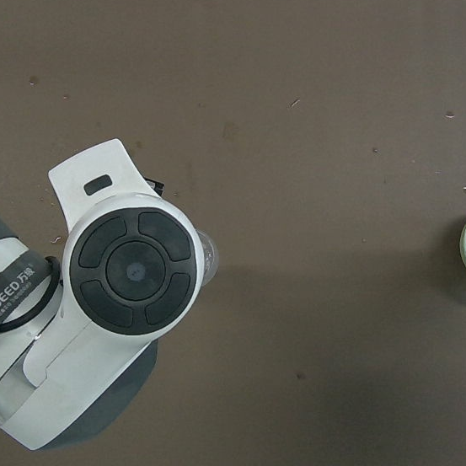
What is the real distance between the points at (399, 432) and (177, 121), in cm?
55.7
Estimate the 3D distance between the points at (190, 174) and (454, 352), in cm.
46.7
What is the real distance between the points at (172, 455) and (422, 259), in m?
0.462
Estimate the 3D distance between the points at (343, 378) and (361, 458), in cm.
11.2
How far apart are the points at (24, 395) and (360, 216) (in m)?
0.638
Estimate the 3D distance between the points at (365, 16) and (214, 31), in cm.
23.4
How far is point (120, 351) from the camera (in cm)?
31.9
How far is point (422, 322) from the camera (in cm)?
84.2
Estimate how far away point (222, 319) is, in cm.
84.1
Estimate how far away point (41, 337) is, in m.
0.334
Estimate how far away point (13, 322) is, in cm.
33.1
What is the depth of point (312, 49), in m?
0.886
